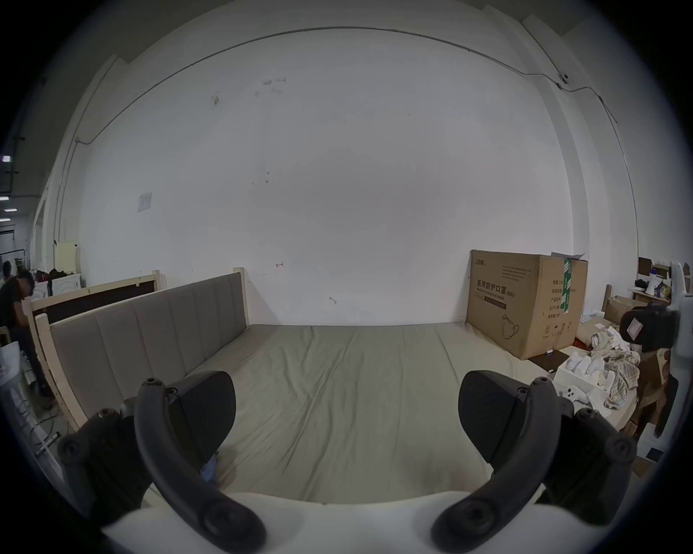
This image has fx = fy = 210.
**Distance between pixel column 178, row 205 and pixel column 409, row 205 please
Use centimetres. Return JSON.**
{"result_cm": 168.9}

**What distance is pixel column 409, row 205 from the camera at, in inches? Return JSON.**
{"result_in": 46.4}

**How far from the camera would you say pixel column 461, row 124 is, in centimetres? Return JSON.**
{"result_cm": 107.7}

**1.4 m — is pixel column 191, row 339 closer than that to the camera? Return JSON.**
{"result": true}

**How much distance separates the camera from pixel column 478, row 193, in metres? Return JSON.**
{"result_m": 1.151}

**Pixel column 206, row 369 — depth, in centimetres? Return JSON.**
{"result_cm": 68.3}

